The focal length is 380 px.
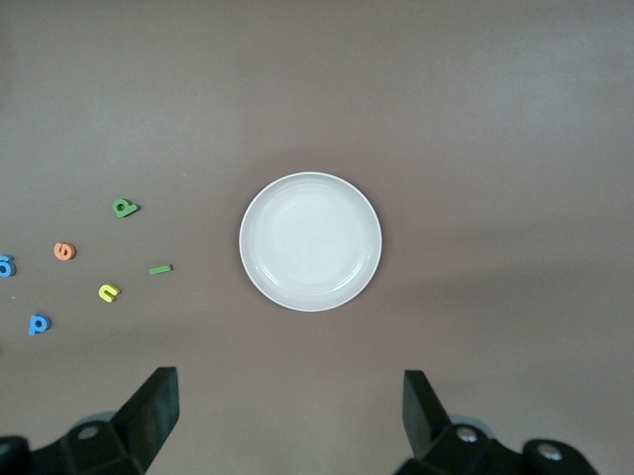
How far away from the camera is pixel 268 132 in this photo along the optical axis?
0.528 m

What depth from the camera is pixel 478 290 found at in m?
0.569

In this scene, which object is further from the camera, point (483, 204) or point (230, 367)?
point (230, 367)

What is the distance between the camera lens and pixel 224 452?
62.8 cm

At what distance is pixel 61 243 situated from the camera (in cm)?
55.5

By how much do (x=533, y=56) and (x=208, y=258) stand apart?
529 millimetres

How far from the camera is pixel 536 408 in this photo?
1.982 ft

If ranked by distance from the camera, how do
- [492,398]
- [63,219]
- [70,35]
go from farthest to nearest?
[492,398] > [63,219] > [70,35]

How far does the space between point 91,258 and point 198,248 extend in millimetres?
162

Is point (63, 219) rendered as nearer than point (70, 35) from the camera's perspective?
No

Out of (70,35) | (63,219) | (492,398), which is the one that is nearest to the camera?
(70,35)

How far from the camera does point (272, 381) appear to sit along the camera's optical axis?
601 mm

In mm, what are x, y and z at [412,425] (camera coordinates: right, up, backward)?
(33, -65, -133)

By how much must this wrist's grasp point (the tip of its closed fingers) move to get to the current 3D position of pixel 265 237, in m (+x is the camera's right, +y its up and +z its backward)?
(-0.066, 0.061, -0.388)

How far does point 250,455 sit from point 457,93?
0.642 metres

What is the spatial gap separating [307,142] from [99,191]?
1.004ft

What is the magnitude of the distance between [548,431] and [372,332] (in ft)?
1.094

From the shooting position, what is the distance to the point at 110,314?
1.907 feet

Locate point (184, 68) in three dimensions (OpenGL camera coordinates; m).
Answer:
(-0.181, 0.230, -0.513)

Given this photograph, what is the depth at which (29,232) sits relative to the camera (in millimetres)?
556

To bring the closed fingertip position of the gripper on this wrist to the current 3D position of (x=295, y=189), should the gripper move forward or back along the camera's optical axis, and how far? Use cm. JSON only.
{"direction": "forward", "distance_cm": 37.2}

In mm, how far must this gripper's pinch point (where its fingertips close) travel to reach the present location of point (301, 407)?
492

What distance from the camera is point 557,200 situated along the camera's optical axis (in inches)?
21.39

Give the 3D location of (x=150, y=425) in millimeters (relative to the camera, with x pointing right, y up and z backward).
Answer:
(-55, -61, -124)

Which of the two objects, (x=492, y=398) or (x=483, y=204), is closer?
(x=483, y=204)

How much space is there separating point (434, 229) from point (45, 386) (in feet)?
2.149

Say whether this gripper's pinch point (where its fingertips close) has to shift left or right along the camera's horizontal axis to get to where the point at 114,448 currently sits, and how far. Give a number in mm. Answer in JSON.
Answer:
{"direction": "left", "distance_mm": 44}
